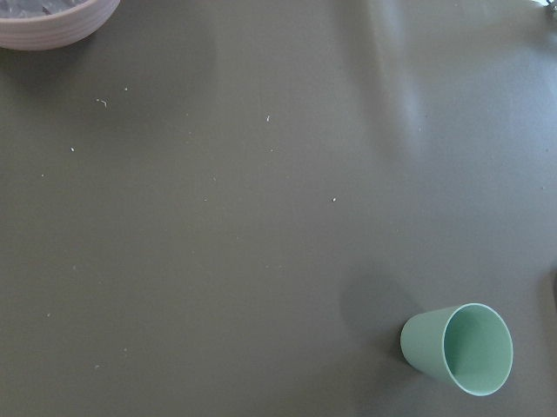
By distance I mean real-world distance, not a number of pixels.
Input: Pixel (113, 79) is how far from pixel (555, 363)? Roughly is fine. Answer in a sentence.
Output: They're about 59 centimetres apart.
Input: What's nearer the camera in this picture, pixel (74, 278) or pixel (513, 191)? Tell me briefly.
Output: Going with pixel (74, 278).
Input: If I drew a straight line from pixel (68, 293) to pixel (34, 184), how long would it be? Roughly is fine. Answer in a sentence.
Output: It comes to 10 centimetres.
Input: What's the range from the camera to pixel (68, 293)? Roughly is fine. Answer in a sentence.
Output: Its depth is about 35 centimetres.
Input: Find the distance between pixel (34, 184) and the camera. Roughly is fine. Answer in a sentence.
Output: I'd say 36 centimetres.
